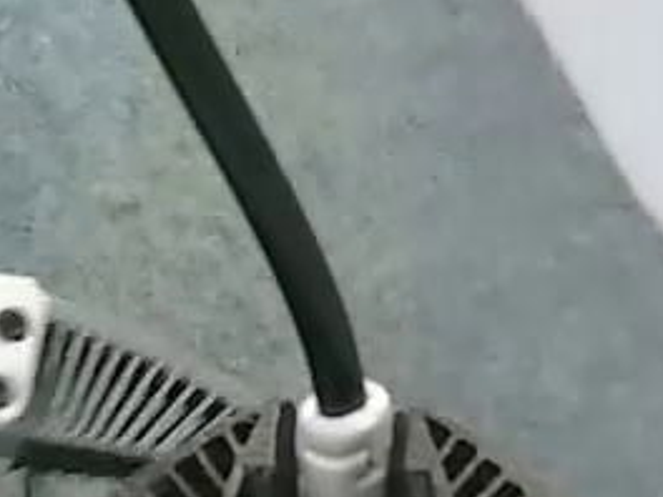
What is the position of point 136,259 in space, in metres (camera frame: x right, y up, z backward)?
(-0.079, -0.004, -0.472)

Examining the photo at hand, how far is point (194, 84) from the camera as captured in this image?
112mm

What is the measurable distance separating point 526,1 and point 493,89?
9.1 centimetres

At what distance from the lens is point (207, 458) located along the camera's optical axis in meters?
0.116

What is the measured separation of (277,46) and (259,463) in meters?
0.477

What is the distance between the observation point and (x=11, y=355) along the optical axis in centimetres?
18.2

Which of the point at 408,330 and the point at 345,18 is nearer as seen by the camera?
the point at 408,330

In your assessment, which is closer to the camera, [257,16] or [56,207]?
[56,207]

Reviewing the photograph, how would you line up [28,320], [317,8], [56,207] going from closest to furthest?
[28,320] < [56,207] < [317,8]

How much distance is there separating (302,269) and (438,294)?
0.407m

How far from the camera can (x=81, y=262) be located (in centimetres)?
46.2

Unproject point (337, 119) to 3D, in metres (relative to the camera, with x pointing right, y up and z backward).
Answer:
(0.003, 0.065, -0.565)

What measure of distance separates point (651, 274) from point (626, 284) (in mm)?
21

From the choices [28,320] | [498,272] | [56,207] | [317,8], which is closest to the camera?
[28,320]

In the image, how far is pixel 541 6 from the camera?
676 mm

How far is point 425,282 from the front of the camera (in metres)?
0.528

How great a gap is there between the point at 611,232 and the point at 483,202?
8.0 cm

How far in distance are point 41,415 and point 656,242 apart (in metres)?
0.480

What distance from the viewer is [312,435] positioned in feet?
0.410

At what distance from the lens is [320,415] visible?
0.128 meters

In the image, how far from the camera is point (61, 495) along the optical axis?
1.333 ft

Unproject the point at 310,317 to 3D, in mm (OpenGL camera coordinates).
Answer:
(-2, -8, -124)
